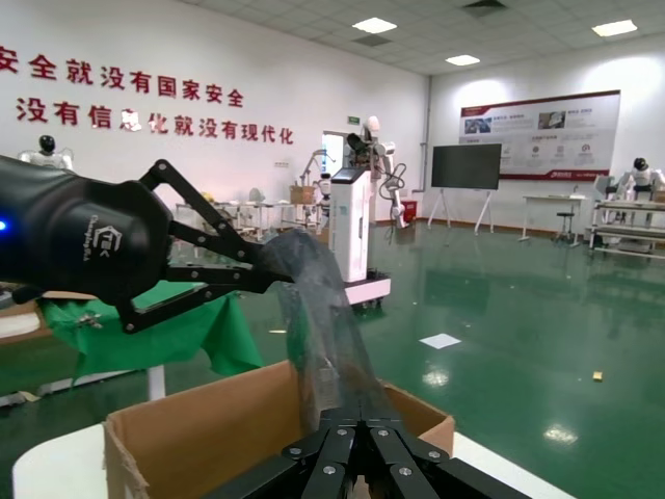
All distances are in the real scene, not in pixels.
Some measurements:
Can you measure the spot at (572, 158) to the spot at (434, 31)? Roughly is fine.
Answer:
about 2.7 m
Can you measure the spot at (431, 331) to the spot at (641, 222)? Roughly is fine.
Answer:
about 4.1 m
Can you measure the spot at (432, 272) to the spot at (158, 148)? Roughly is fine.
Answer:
about 3.8 m
